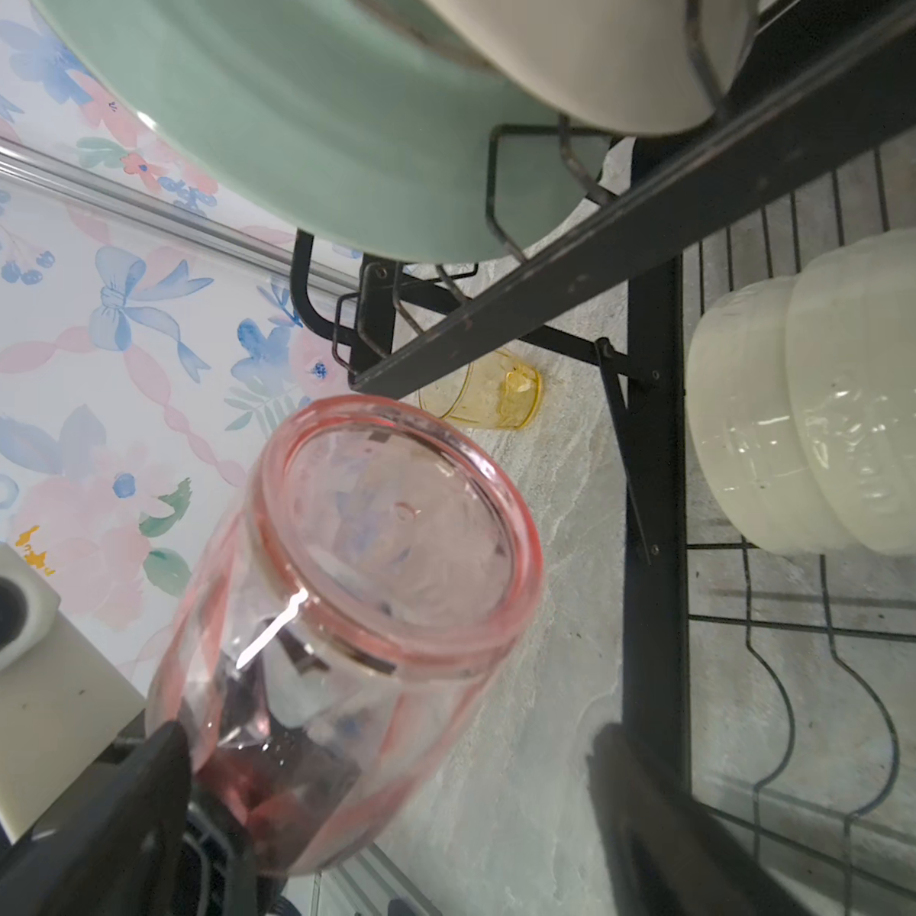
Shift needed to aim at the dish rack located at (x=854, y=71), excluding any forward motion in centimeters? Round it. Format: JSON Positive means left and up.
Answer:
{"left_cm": -6, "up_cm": 10}
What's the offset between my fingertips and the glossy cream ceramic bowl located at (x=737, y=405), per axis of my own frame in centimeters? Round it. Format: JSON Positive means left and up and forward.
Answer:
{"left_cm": -13, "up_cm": 2, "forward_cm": 12}
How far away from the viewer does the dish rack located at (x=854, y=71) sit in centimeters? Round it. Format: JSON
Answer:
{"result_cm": 6}
